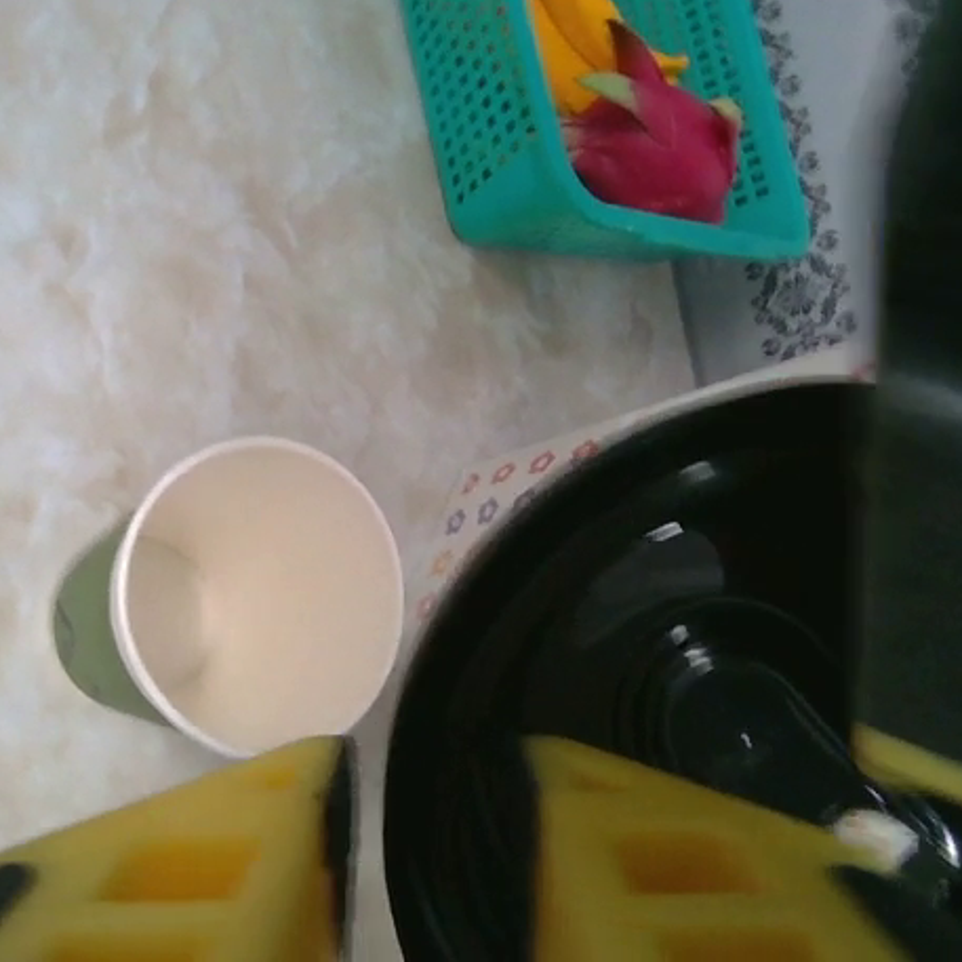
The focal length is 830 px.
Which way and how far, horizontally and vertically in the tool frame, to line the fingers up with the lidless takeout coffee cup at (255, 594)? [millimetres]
Left 66 millimetres, down 109 millimetres
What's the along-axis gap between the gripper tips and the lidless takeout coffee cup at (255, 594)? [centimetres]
19.5 centimetres
